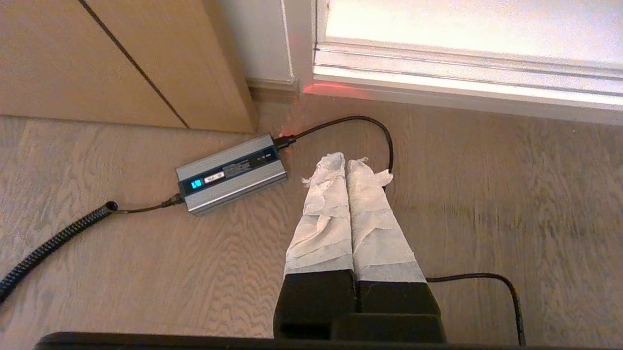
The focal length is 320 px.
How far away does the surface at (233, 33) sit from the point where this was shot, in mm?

625 millimetres

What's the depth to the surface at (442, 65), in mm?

770 millimetres

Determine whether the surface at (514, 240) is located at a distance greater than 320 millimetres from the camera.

yes

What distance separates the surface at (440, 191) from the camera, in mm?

751 millimetres

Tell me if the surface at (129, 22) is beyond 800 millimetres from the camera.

no

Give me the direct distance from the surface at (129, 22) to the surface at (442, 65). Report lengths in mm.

663 millimetres

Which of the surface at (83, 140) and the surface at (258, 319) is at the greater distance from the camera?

the surface at (83, 140)

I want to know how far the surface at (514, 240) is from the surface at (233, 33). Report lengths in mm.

754 millimetres

